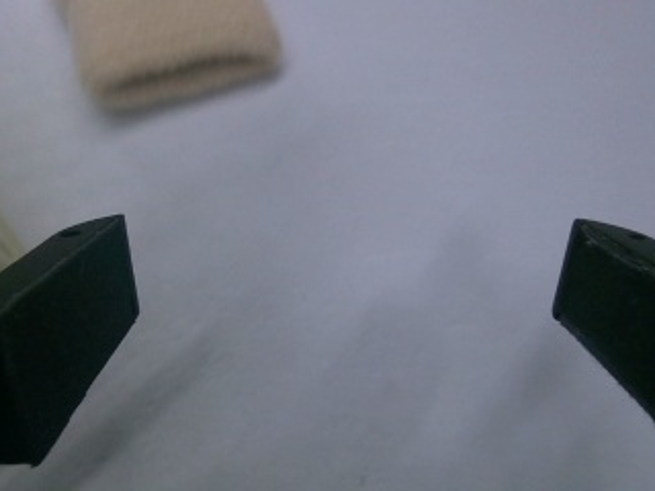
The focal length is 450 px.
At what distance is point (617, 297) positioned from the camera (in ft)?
0.244

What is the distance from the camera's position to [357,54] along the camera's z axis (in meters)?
0.180

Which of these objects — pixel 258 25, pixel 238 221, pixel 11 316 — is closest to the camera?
pixel 11 316

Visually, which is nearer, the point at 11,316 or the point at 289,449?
the point at 11,316

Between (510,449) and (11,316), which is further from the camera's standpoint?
(510,449)

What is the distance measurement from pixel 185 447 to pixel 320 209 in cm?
7.9

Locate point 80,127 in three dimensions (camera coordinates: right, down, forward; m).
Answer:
(-0.090, -0.043, 0.160)

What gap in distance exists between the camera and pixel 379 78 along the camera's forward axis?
0.174 m

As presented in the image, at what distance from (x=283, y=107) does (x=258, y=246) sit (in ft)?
0.196

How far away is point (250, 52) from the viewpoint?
16.0 centimetres

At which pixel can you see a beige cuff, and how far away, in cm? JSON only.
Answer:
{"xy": [175, 46], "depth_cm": 15.0}

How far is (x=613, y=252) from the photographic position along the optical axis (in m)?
0.075

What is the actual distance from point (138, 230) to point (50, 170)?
1.68 inches

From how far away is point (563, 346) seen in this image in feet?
0.407

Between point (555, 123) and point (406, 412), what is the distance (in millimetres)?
119

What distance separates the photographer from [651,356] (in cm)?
6.8

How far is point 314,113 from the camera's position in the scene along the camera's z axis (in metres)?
0.165

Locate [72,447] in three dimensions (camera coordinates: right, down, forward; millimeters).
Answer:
(-64, 51, 109)
